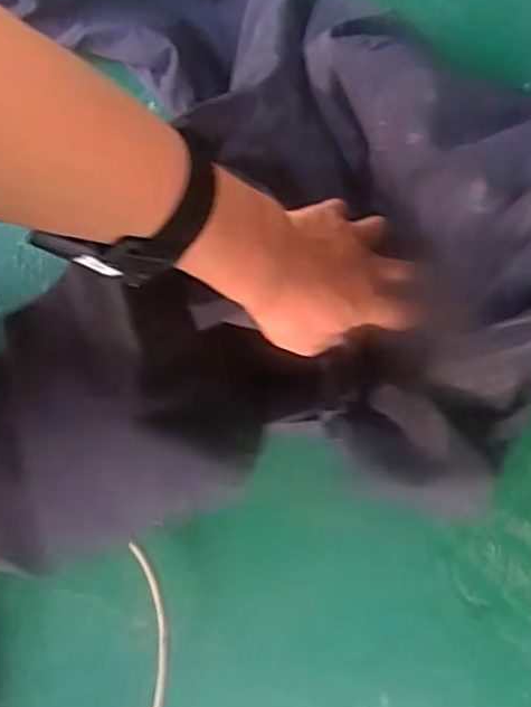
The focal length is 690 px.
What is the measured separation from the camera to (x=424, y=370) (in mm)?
420

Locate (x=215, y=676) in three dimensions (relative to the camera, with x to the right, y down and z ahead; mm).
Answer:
(-33, 216, 479)

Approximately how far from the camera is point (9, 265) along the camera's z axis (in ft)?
1.781

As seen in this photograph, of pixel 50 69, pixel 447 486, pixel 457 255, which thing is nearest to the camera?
pixel 50 69

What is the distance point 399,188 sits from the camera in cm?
47.7

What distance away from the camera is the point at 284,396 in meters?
0.479

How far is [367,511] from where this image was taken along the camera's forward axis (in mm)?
501

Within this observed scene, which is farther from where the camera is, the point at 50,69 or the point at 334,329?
the point at 334,329

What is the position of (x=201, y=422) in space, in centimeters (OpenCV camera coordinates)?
(-4.0, 4.3, 44.7)

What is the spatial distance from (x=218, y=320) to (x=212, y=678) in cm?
24.0

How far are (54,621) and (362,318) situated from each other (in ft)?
0.956

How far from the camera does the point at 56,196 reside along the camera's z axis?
0.291 meters

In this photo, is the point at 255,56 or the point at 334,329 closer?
the point at 334,329

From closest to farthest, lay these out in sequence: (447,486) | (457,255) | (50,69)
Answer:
(50,69), (447,486), (457,255)

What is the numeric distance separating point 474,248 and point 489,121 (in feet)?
0.270

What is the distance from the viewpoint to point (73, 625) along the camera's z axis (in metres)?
0.482

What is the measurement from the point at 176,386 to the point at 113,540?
0.113 m

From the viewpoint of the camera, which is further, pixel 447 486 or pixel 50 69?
pixel 447 486

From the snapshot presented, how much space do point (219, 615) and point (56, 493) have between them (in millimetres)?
143

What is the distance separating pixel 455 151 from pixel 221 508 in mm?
290

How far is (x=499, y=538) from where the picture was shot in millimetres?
493

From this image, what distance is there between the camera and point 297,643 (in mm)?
486

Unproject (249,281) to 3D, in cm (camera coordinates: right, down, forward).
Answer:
(-0.8, -4.0, 38.0)
